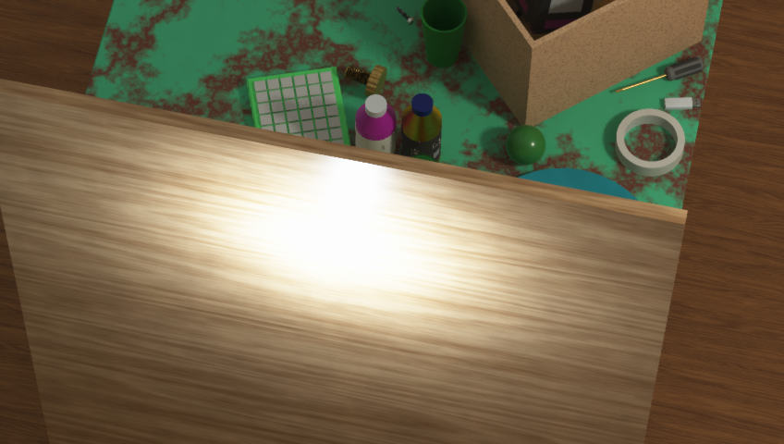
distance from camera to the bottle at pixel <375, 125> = 4.33 m
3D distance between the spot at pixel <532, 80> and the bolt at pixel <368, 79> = 0.26 m
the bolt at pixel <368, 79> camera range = 4.45 m
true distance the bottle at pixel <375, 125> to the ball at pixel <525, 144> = 0.22 m
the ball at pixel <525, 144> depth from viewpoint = 4.38 m
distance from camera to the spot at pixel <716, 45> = 5.51 m
